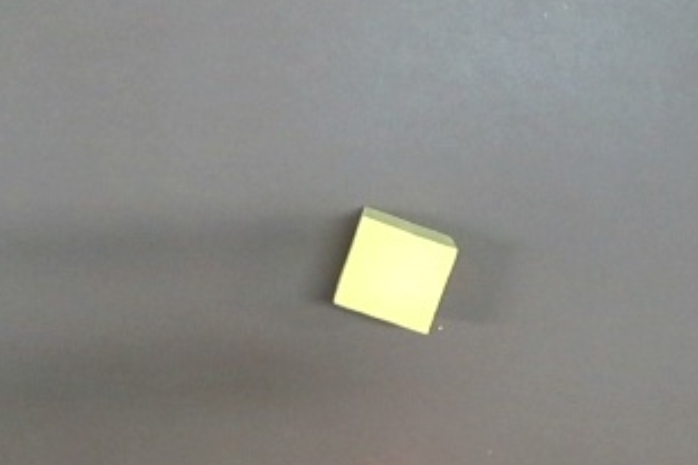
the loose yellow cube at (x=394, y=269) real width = 6.6cm
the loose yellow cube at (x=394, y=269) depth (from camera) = 54.4cm
